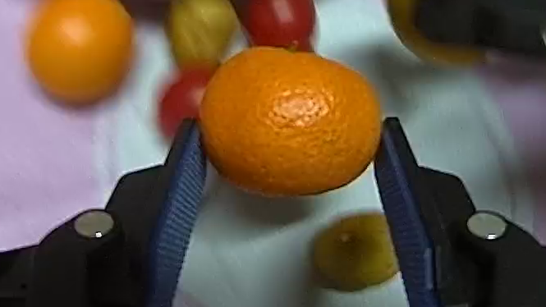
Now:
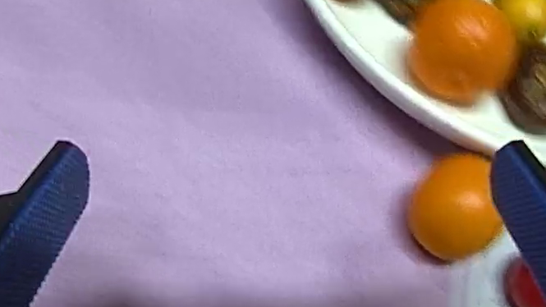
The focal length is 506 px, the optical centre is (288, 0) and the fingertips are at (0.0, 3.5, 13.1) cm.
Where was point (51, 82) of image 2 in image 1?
out of view
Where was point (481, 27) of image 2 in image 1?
out of view
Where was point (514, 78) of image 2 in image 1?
out of view
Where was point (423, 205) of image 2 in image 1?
[37, 47]
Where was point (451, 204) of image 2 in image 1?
[56, 38]
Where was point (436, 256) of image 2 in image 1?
[64, 98]
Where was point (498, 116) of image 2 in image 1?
out of view
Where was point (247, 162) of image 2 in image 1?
out of view
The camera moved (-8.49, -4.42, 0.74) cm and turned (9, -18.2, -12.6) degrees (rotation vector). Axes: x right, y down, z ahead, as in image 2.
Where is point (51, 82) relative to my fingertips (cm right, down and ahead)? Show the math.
In image 1: out of view, so can't triangulate
Estimated depth ≈ 18.7 cm
Right of the camera ≈ -9.6 cm
Down from the camera ≈ 3.3 cm
From the fingertips = (right, down, depth) - fingertips = (-9.6, 3.3, 18.7) - (0.0, 3.5, 13.1) = (-9.6, -0.2, 5.6) cm
Is that point where the fingertips would close? no
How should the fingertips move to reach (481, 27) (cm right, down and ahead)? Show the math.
In image 1: out of view, so can't triangulate
Estimated depth ≈ 18.8 cm
Right of the camera ≈ 7.6 cm
Down from the camera ≈ 1.1 cm
From the fingertips = (right, down, depth) - fingertips = (7.6, 1.1, 18.8) - (0.0, 3.5, 13.1) = (7.6, -2.4, 5.7) cm
Is that point where the fingertips would close? no
